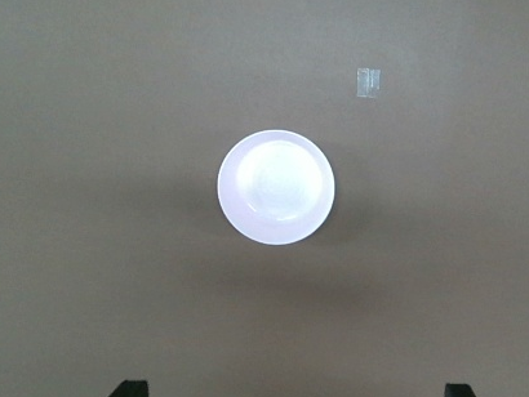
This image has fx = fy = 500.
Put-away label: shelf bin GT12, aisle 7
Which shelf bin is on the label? The label gives shelf bin GT12.
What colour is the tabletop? The tabletop is greyish brown.
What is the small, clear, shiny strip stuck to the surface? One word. Tape
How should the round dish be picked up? Grip it by the rim.
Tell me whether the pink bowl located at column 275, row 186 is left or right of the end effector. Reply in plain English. Left.
